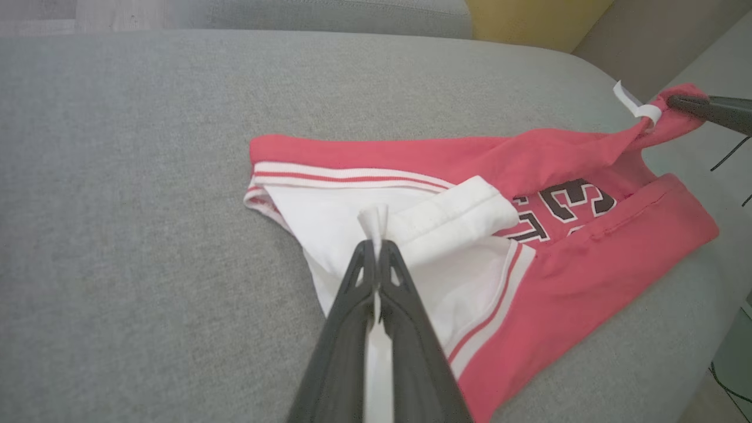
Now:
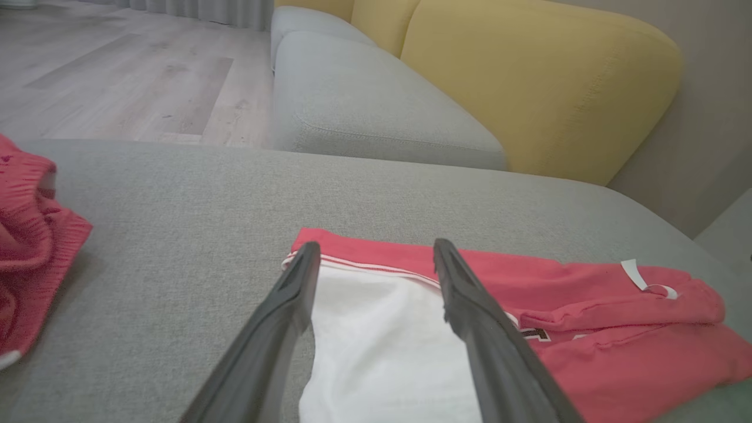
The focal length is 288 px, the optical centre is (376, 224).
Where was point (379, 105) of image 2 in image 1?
out of view
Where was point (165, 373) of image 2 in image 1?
[132, 375]
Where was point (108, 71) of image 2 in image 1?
out of view
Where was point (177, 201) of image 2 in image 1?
[60, 129]
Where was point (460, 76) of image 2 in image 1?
out of view
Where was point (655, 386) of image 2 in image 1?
[642, 269]
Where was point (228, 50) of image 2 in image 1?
out of view
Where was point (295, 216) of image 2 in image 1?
[240, 128]
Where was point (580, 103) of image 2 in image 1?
out of view
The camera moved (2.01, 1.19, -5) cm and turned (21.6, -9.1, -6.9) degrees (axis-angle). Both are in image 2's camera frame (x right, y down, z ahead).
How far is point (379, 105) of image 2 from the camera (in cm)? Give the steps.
Match in image 1: out of view, so can't triangulate
Estimated depth ≈ 66.4 cm
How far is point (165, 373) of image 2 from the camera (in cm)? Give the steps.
Match in image 1: (132, 375)
Lens distortion: too large to triangulate
Estimated depth ≈ 15.1 cm
